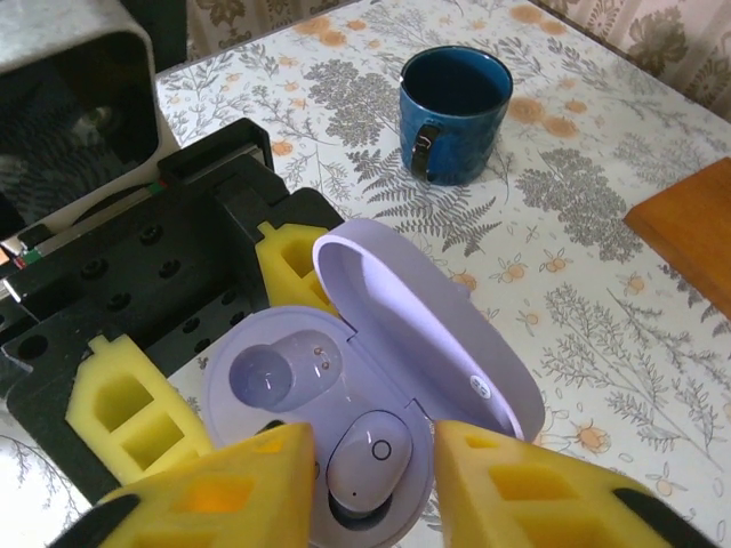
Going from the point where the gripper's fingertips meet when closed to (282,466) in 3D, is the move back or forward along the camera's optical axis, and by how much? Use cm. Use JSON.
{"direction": "back", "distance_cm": 2.2}

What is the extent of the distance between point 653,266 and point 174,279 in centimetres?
37.0

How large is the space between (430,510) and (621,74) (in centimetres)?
48.9

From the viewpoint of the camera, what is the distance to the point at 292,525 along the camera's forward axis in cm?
7.3

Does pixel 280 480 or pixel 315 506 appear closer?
pixel 280 480

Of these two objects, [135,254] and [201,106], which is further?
[201,106]

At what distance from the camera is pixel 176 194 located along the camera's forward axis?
0.401 ft

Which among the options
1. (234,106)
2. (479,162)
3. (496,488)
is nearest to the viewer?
(496,488)

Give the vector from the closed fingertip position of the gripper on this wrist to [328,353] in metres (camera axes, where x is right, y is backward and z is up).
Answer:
(-0.011, -0.014, 0.016)

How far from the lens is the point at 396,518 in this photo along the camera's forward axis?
0.095m

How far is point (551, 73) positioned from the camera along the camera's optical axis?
1.608ft

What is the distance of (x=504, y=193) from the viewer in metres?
0.403

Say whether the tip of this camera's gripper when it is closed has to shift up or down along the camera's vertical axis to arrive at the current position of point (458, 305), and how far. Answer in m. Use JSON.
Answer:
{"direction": "up", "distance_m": 0.030}

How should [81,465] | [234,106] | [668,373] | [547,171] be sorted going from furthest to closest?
[234,106]
[547,171]
[668,373]
[81,465]

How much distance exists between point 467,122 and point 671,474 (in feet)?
0.899

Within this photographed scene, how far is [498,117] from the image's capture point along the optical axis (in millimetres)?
343

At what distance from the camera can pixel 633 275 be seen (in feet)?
1.172

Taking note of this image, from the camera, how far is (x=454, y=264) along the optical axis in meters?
0.365

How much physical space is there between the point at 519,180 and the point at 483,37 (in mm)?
229

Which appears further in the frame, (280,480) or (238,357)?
(238,357)

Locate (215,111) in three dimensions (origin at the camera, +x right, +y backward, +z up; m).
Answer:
(-0.161, -0.466, 0.171)

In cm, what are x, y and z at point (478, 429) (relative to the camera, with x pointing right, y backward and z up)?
(2.1, -8.4, -2.9)

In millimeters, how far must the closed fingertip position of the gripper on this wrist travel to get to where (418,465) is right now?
13

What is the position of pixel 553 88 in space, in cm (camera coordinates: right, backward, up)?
(19.9, -47.8, 20.0)

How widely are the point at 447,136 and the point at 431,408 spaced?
27.9cm

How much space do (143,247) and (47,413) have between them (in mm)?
45

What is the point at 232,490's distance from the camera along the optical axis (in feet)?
0.236
